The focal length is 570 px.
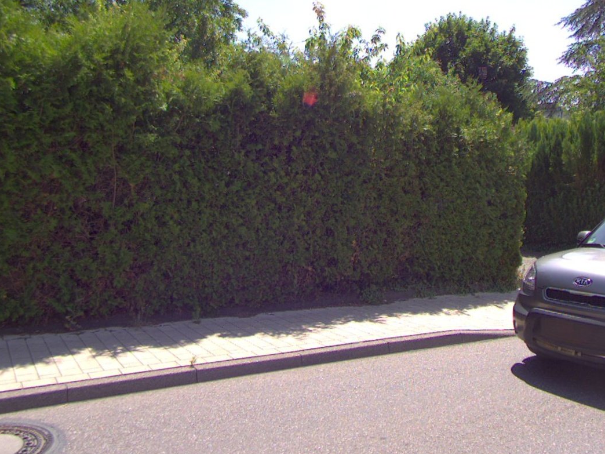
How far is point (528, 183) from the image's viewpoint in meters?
15.0

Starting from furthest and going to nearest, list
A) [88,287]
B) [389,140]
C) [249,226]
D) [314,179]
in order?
[389,140] → [314,179] → [249,226] → [88,287]

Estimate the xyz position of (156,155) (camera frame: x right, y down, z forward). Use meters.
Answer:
(-1.60, -0.76, 6.21)

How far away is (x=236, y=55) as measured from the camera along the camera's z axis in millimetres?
7010

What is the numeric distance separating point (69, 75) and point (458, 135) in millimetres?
5587

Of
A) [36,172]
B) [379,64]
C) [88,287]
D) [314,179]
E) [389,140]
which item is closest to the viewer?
[36,172]

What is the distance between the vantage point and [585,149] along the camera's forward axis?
46.9ft

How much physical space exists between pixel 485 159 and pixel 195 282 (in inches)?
199

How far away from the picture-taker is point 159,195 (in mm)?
6251

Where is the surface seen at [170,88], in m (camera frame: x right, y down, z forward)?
(-1.44, -1.45, 6.13)

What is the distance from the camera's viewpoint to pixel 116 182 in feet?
20.1

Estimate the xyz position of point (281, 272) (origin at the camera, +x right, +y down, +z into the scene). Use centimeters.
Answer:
(-27, 55, 721)

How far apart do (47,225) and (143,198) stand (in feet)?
3.24

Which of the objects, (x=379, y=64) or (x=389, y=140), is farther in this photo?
(x=379, y=64)

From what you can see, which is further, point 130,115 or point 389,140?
point 389,140

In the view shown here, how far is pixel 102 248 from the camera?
5.97 metres

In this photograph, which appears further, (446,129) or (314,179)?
(446,129)

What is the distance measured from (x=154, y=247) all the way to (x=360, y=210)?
2.88 m

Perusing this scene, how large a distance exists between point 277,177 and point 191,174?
3.54ft

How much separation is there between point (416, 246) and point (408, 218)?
0.41 metres

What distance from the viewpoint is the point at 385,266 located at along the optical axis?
319 inches

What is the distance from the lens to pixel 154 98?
6114mm

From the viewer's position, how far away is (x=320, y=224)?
7.52 m
